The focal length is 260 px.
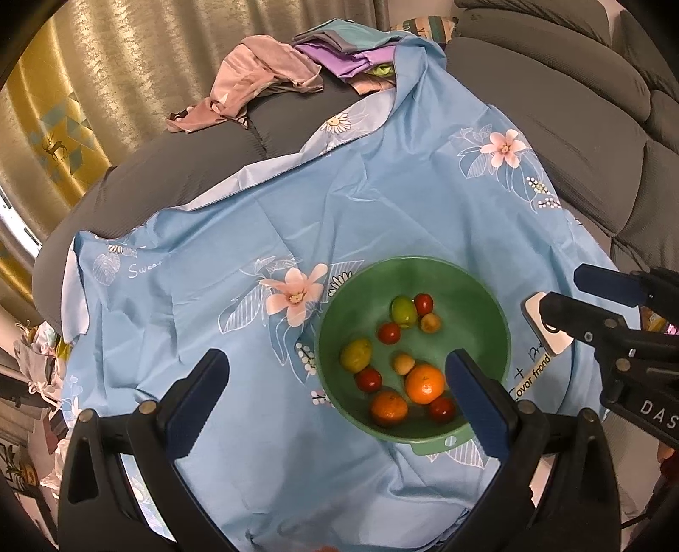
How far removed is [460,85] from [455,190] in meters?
0.320

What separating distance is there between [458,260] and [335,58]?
53.2cm

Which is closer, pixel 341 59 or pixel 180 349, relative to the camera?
pixel 180 349

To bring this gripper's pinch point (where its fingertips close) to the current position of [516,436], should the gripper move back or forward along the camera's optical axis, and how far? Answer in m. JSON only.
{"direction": "back", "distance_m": 0.078}

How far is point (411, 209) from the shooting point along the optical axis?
0.452m

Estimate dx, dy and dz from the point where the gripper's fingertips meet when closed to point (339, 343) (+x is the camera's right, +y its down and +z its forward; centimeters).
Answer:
(-0.1, 4.2, 16.8)

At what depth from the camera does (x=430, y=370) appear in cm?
25.8

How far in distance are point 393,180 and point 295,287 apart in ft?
1.018

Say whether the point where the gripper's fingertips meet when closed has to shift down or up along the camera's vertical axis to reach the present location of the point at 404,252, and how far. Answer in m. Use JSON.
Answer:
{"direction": "up", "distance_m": 0.073}

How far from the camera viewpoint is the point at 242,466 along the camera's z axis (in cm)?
25.1

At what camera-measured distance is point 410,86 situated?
1.506 feet

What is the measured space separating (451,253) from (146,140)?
1.009 meters

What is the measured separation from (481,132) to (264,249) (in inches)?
22.33

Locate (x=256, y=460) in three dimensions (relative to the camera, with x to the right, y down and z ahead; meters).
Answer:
(-0.105, 0.229, 0.255)

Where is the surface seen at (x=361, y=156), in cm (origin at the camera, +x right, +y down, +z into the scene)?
(4.5, -25.2, 49.8)

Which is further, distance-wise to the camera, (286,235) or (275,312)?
(286,235)

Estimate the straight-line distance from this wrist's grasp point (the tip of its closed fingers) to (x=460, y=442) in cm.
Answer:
16.6

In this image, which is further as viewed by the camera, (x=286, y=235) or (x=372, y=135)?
(x=372, y=135)

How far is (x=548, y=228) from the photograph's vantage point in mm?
371

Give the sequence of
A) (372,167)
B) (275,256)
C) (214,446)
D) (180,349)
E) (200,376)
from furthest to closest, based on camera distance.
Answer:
(372,167) → (275,256) → (180,349) → (214,446) → (200,376)

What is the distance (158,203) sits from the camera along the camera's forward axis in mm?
436

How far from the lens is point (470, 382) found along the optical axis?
83mm

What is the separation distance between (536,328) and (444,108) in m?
0.554

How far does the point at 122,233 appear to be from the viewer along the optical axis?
0.399 meters

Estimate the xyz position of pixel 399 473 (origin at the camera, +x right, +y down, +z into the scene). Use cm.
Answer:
(6.3, 20.9, 21.4)

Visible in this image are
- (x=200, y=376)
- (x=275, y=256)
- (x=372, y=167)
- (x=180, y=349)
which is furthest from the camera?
(x=372, y=167)

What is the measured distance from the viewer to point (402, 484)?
8.34 inches
